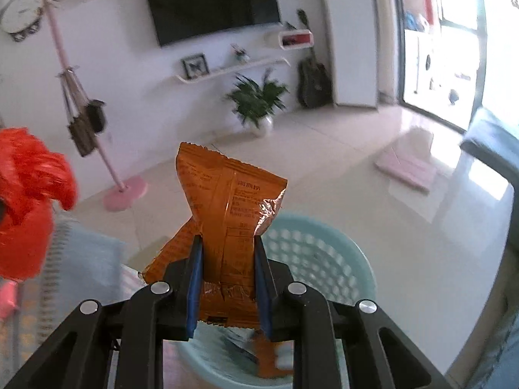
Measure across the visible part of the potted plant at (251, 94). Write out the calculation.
Actual span: about 36.0 cm
Opposite edges: (235, 85), (275, 108)
Apparent span = sqrt((275 - 235)^2 + (108 - 85)^2) = 46 px
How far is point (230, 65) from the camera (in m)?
1.75
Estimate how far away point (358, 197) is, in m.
0.67
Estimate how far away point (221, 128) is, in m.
2.01
